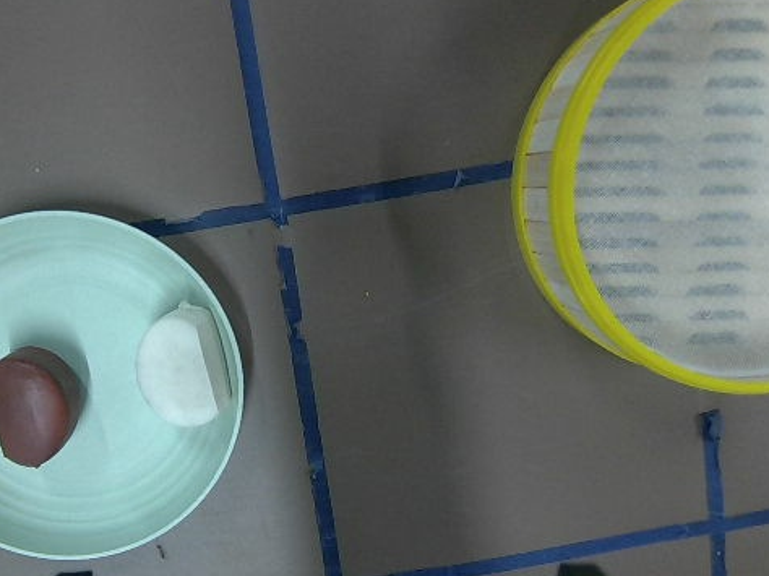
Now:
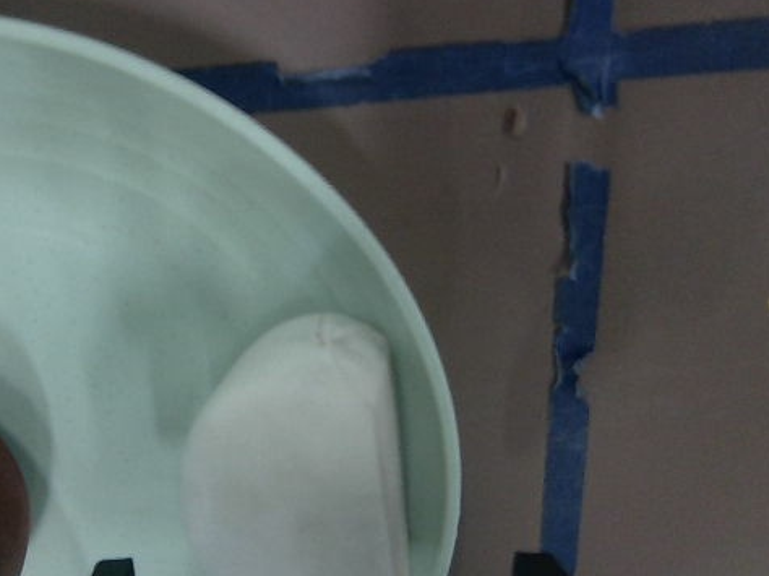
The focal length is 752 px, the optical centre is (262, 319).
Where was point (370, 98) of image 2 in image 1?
[199, 228]
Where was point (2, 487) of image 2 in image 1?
[69, 383]
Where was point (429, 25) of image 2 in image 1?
[216, 202]
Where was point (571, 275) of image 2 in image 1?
[285, 287]
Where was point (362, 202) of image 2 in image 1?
[201, 265]
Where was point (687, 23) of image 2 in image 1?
[306, 194]
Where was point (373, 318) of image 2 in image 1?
[203, 303]
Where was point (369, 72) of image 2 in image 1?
[197, 219]
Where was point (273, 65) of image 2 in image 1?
[163, 219]
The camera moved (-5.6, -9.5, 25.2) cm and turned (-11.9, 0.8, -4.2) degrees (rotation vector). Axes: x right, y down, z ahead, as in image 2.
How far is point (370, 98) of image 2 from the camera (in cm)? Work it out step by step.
Same point in image 1: (199, 228)
Lens distortion: small
Without the rotation = (199, 228) rotated by (11.9, -0.8, 4.2) degrees = (198, 58)
Shift in x = 198 − 370 = -172 px
Pixels from centre = 198 − 262 = -64 px
Depth = (focal length × move right − pixels from centre × move ahead) ÷ shift = (752 × (-5.6) − (-64) × 25.2) ÷ (-172) = (-4211.2 − (-1612.8)) ÷ (-172) = -2598.4 ÷ (-172) = 15.1 cm
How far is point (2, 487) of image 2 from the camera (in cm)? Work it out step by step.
Same point in image 1: (69, 383)
Lens distortion: small
Without the rotation = (69, 383) rotated by (11.9, -0.8, 4.2) degrees = (58, 211)
Shift in y = 211 − 487 = -276 px
Pixels from centre = 211 − 319 = -108 px
Depth = (focal length × move down − pixels from centre × move ahead) ÷ shift = (752 × (-9.5) − (-108) × 25.2) ÷ (-276) = (-7144 − (-2721.6)) ÷ (-276) = -4422.4 ÷ (-276) = 16.0 cm
